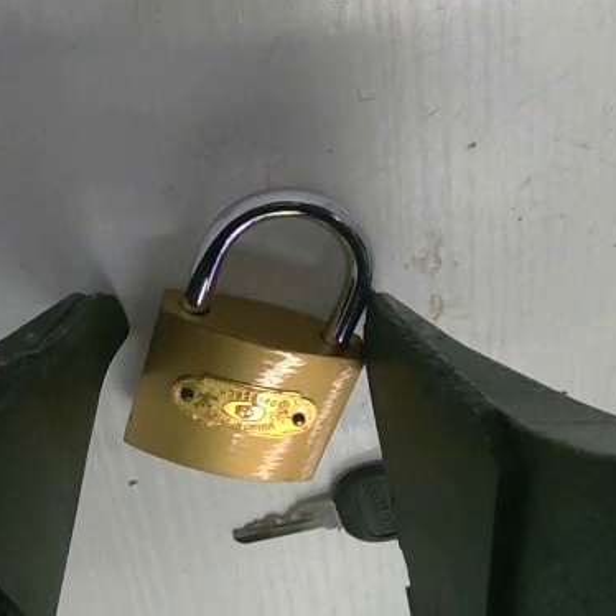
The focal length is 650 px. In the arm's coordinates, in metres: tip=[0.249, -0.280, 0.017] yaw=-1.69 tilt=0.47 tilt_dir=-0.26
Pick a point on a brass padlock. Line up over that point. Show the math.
Brass padlock: pixel (247, 384)
Where the gripper would land: (231, 305)
Offset right in the image ≈ 0.002 m
Offset up in the image ≈ -0.010 m
Image right, in the arm's axes = (cos(yaw), sin(yaw)) = (cos(-1.69), sin(-1.69)) = (-0.119, -0.993)
Image up, in the arm's axes = (-sin(yaw), cos(yaw)) = (0.993, -0.119)
Move = offset right · image right + offset up · image up = 0.002 · (-0.119, -0.993) + (-0.010) · (0.993, -0.119) = (-0.010, -0.001) m
Goal = tip + move = (0.249, -0.280) + (-0.010, -0.001) = (0.239, -0.281) m
Distance to move = √((-0.010)² + (-0.001)²) = 0.010 m
Lined up before the move (within 0.02 m)? 0.010 < 0.02, so yes
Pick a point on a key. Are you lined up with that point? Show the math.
Key: pixel (356, 508)
Where the gripper would land: (231, 305)
Offset right in the image ≈ 0.034 m
Offset up in the image ≈ -0.062 m
Image right, in the arm's axes = (cos(yaw), sin(yaw)) = (cos(-1.69), sin(-1.69)) = (-0.119, -0.993)
Image up, in the arm's axes = (-sin(yaw), cos(yaw)) = (0.993, -0.119)
Move = offset right · image right + offset up · image up = 0.034 · (-0.119, -0.993) + (-0.062) · (0.993, -0.119) = (-0.066, -0.026) m
Goal = tip + move = (0.249, -0.280) + (-0.066, -0.026) = (0.183, -0.306) m
Distance to move = √((-0.066)² + (-0.026)²) = 0.071 m
Lined up (within 0.02 m)? 0.071 ≥ 0.02, so no
